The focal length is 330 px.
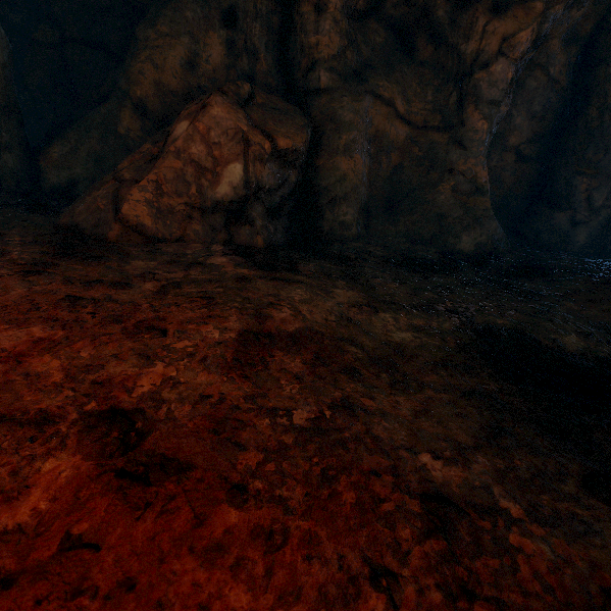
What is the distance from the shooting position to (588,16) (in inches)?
179

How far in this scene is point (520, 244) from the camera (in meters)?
5.30

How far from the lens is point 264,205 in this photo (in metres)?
3.17

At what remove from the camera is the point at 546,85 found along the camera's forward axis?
4873 mm

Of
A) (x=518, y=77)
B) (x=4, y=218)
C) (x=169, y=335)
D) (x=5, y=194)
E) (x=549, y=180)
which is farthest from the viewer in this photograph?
(x=549, y=180)

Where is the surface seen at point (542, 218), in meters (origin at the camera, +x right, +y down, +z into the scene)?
(3.84, -1.40, 5.31)

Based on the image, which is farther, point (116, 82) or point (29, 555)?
point (116, 82)

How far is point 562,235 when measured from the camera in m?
5.24

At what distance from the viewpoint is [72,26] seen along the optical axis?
4.44 meters

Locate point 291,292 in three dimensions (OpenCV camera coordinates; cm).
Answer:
(-9, -9, 218)

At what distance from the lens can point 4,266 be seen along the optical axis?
2.15 meters

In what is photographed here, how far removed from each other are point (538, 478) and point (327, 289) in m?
1.52

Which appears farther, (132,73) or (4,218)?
(132,73)

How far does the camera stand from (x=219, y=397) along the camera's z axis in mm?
1298

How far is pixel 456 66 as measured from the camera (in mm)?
4066

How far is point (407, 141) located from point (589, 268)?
2.65 meters

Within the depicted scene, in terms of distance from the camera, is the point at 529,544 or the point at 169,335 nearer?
the point at 529,544

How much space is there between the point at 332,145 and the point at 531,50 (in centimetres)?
299

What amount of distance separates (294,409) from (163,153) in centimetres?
271

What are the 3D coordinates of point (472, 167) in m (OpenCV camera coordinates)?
(2.08, -1.70, 4.07)

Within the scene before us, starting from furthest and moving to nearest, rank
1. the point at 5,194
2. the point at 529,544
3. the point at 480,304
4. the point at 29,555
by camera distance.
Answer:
the point at 5,194, the point at 480,304, the point at 529,544, the point at 29,555

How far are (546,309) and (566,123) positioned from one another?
4484 mm

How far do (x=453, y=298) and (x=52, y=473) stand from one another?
8.61ft
